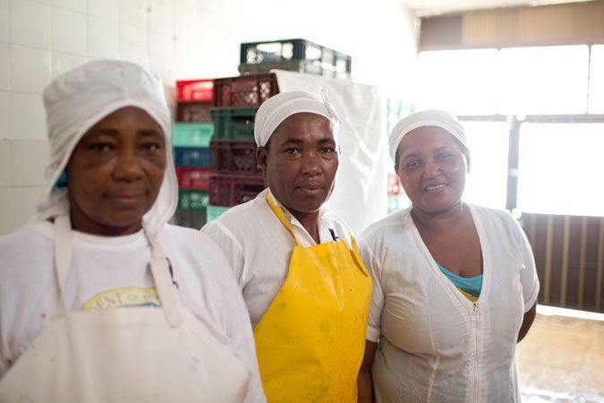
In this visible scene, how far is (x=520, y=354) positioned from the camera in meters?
4.10

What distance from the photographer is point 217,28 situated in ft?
12.4

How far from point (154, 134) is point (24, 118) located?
78.4 inches

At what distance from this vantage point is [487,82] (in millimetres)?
6188

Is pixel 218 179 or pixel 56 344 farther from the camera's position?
pixel 218 179

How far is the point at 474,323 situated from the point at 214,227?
31.0 inches

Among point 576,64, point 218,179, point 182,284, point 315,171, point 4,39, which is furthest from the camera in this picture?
point 576,64

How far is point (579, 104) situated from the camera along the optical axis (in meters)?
5.66

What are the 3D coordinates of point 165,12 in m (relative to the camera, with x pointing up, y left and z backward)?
(1.24, 0.89, -3.33)

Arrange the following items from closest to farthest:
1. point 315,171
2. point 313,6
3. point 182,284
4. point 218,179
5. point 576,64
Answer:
point 182,284 → point 315,171 → point 218,179 → point 313,6 → point 576,64

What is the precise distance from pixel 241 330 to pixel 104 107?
509 millimetres

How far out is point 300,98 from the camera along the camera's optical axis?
4.52 ft

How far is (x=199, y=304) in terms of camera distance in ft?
3.21

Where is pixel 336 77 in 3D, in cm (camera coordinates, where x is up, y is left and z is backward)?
(81, -22, -332)

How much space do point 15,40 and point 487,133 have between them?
5151 millimetres

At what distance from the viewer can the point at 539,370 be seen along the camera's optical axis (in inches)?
148

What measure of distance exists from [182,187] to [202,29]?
45.6 inches

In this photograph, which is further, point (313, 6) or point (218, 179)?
point (313, 6)

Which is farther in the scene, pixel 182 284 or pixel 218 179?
pixel 218 179

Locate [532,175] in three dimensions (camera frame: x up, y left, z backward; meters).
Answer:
(0.30, -2.65, -5.85)

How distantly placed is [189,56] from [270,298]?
2703 mm

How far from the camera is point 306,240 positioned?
1.40 metres

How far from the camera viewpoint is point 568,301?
5.57 meters
